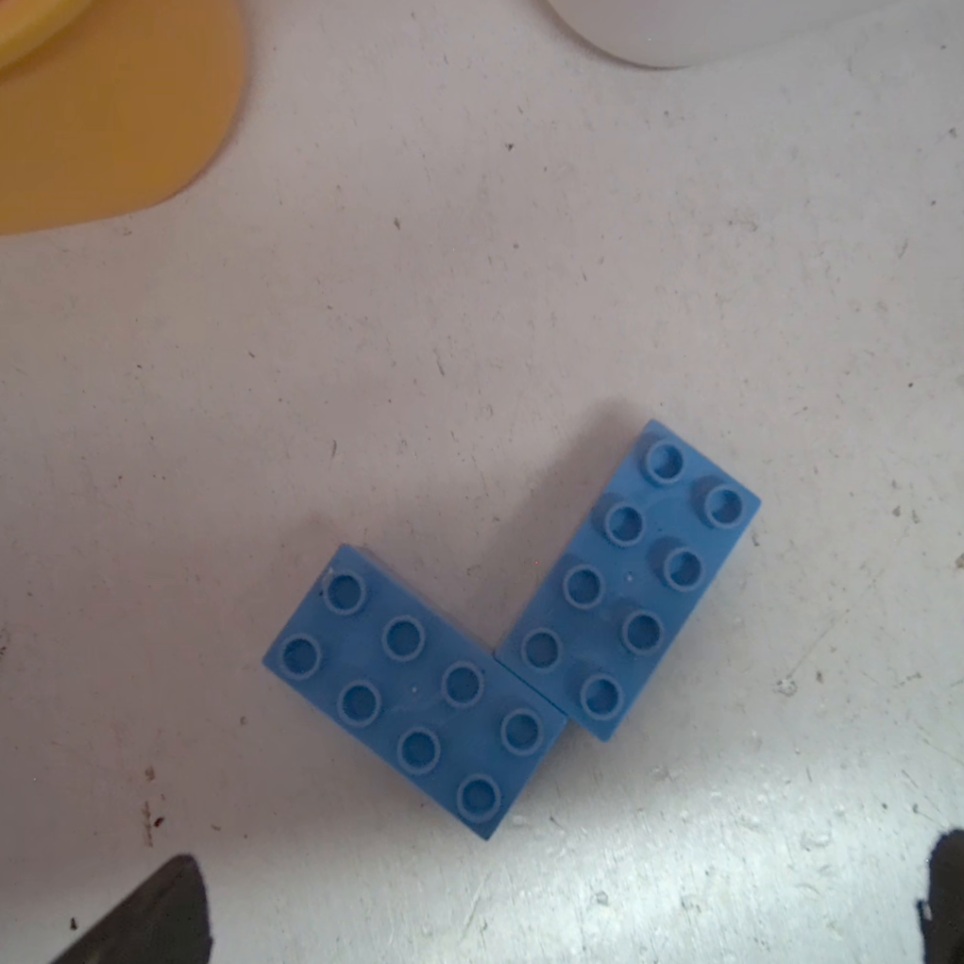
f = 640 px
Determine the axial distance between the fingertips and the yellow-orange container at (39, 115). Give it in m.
Roughly 0.081 m
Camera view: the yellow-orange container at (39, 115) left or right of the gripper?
Left
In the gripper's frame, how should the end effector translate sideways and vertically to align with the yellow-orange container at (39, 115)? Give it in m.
Left: 0.088 m / up: 0.100 m
